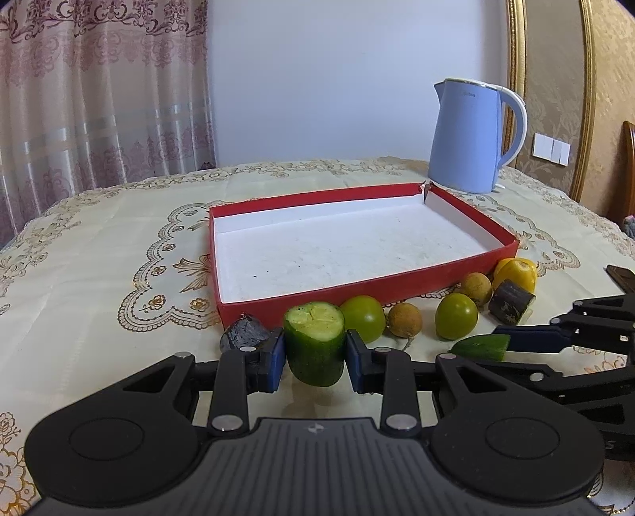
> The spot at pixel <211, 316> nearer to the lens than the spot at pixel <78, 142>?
Yes.
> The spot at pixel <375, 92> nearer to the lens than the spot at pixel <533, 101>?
No.
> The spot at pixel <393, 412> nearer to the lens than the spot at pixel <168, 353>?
Yes.
